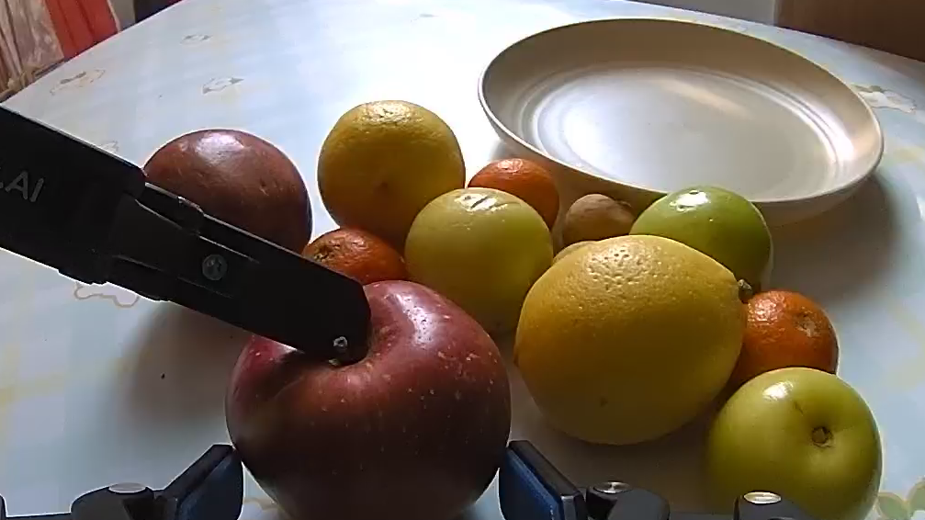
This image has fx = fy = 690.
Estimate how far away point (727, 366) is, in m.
0.16
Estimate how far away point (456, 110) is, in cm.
35.0
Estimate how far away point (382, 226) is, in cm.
23.3
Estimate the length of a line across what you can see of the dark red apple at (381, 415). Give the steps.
Real size ≈ 5.3 cm
Endpoints: (253, 474), (502, 360)
Size in the image = sqrt((502 - 253)^2 + (474 - 360)^2) = 274 px
